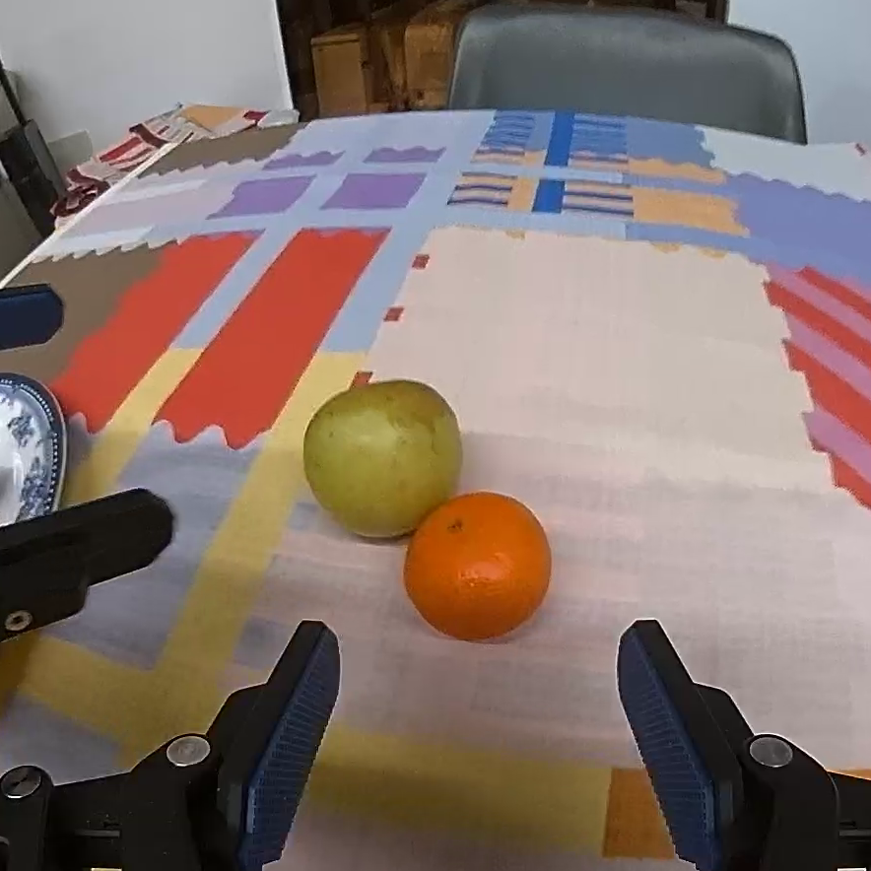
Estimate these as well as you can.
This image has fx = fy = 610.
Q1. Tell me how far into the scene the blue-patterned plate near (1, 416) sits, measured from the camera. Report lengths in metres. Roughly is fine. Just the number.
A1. 0.24

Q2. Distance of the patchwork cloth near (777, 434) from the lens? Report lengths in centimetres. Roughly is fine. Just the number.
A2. 22

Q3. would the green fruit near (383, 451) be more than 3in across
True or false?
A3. False.

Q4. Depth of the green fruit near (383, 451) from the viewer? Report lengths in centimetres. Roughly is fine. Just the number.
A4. 17

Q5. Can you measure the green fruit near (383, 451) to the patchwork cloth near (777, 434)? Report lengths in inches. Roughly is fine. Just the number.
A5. 6

